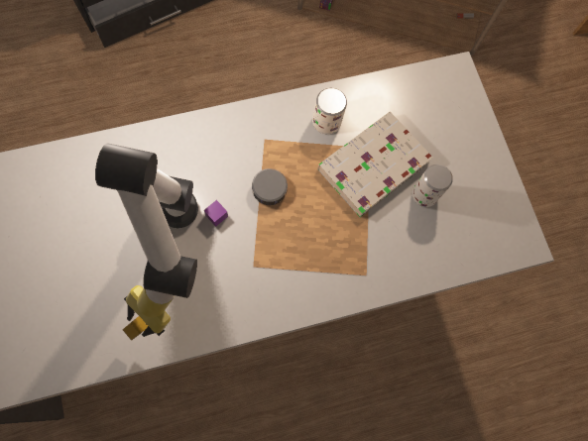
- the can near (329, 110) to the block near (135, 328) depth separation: 0.19 meters
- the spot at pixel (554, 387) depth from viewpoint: 2.04 meters
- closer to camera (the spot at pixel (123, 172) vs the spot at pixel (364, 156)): The spot at pixel (123, 172)
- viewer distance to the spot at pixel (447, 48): 2.42 meters
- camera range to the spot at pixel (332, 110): 1.40 meters
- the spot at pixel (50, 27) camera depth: 2.34 meters
